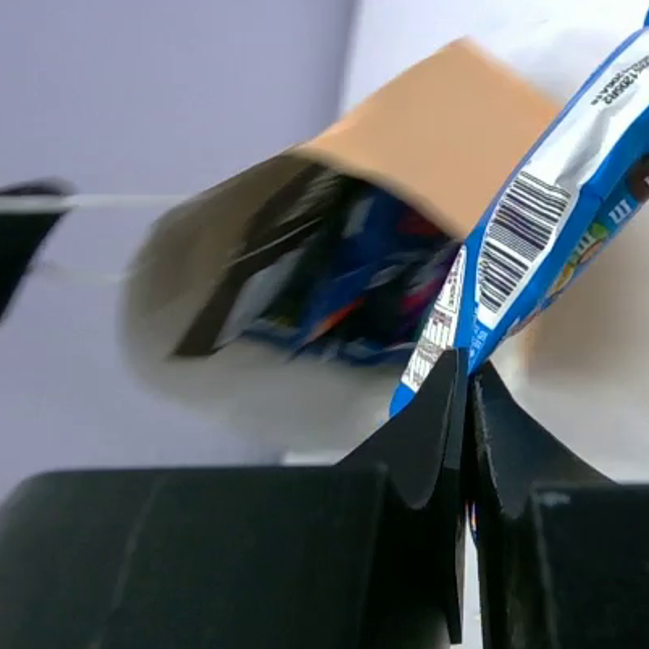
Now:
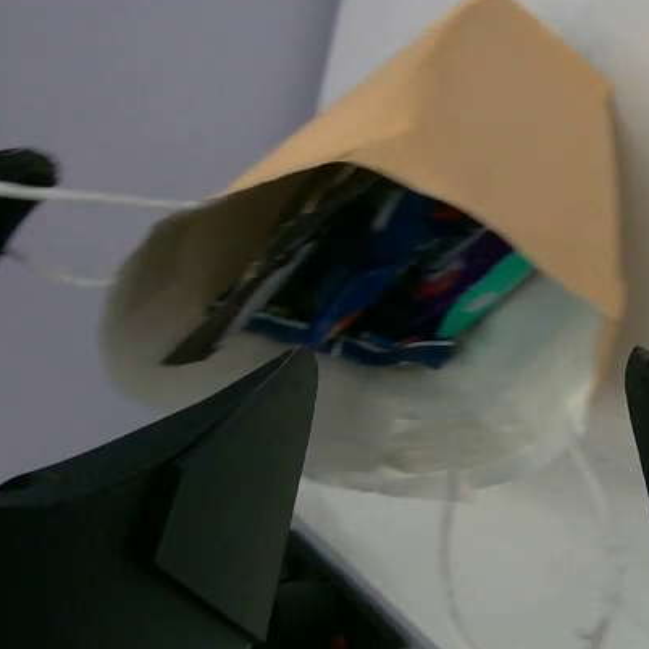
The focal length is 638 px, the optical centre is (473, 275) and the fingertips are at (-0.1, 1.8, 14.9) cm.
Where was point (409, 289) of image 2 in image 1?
[393, 303]
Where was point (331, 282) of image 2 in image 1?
[316, 287]
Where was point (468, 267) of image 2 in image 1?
[440, 276]
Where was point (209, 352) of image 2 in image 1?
[212, 350]
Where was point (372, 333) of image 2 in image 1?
[364, 339]
